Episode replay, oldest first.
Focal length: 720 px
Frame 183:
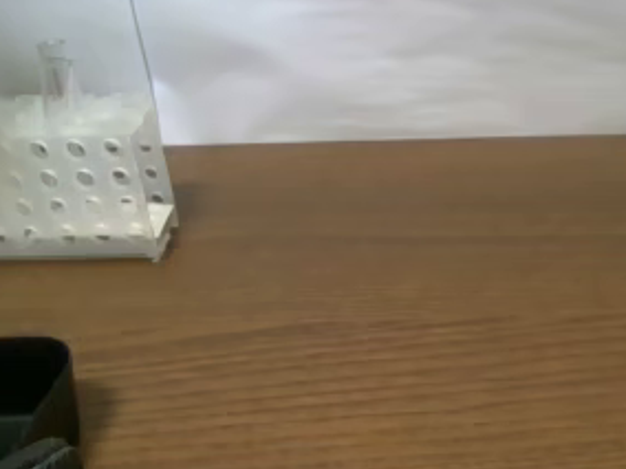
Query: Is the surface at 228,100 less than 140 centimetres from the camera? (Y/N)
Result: Y.
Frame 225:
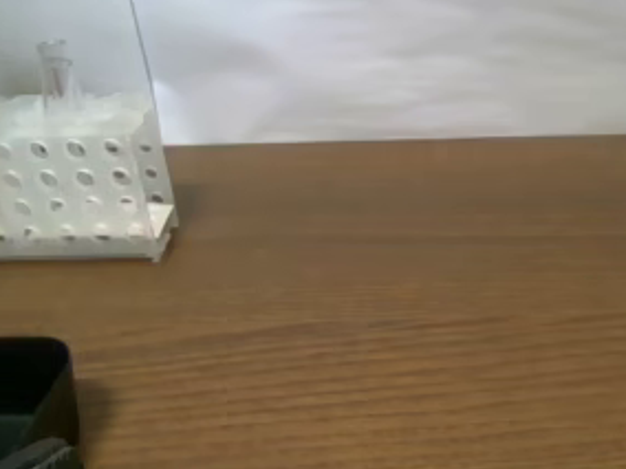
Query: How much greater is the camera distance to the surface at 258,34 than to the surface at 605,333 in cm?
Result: 23.3
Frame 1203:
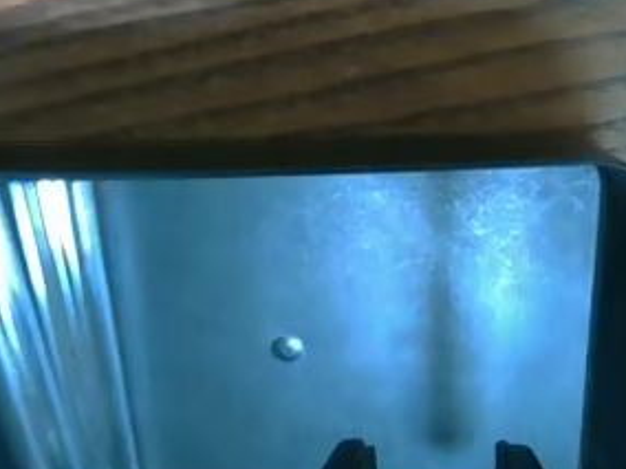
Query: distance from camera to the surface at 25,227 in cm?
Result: 19.1
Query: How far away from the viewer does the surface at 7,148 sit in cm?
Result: 18.8
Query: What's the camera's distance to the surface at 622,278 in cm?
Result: 16.1
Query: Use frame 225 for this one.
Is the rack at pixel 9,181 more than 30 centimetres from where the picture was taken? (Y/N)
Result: Y.
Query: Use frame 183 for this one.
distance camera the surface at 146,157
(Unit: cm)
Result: 48.5
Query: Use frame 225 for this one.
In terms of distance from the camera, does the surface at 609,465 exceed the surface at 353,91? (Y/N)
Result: N.
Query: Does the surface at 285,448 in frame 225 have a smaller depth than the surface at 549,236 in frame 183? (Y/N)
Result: Y.
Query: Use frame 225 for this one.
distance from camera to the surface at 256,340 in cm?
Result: 40.8
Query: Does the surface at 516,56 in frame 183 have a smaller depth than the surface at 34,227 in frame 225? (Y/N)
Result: N.
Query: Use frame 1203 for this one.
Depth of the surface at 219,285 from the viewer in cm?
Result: 19.2
